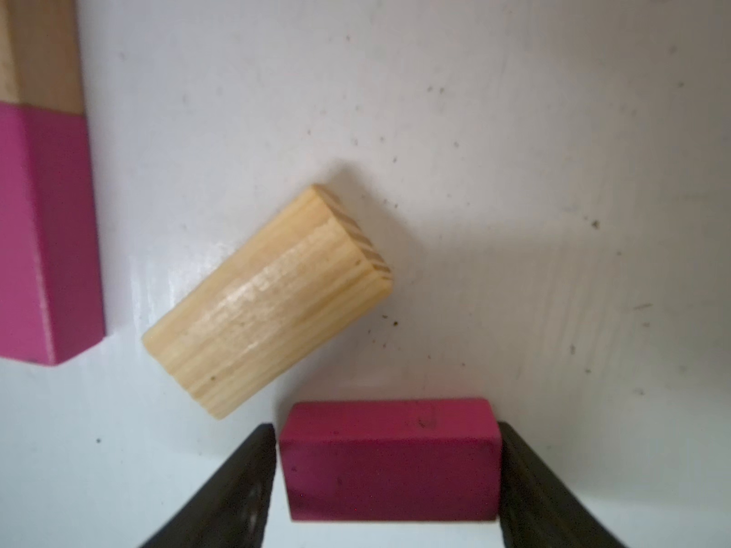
(1) Which lies at a shorter distance from the camera: the short magenta block seen at <389, 456> or the point at <72, 507>?
Solution: short magenta block seen at <389, 456>
(2) whats closer to the camera the loose plain wood block seen at <265, 299> or the point at <581, 386>
Solution: loose plain wood block seen at <265, 299>
(3) Find the distance between the point at <108, 487> and the camera. [centimeters] Just the number.
Solution: 11.6
(4) Please verify whether the lens is less than 3.6 cm from the point at <457, 202>. Return a boolean.
Solution: false
(5) In this picture, how far from the camera is the point at <642, 294>? [centimeters] Just the number.
Solution: 8.7
(6) the depth at the point at <438, 75>? [centimeters] Just the number.
Solution: 7.5
